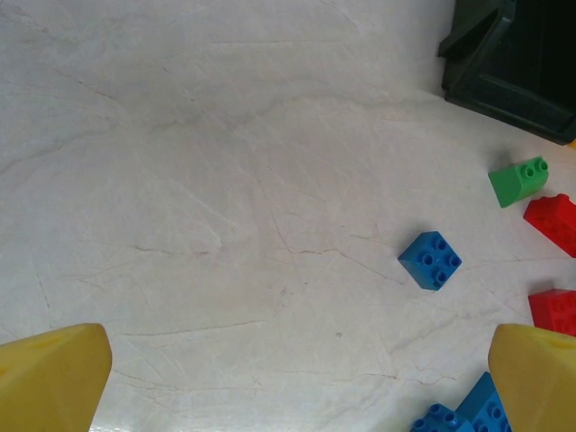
Since the blue lego at pixel (430,258) won't move, the black bin at pixel (527,49) must go to the left in the image to meet it.
The blue lego at pixel (430,258) reaches the green lego at pixel (516,183) after moving, by the camera's directions, 7.7 cm to the right, 5.6 cm up and 2.4 cm forward.
The answer for where the black bin at pixel (527,49) is vertically in the image relative to the green lego at pixel (516,183) is up.
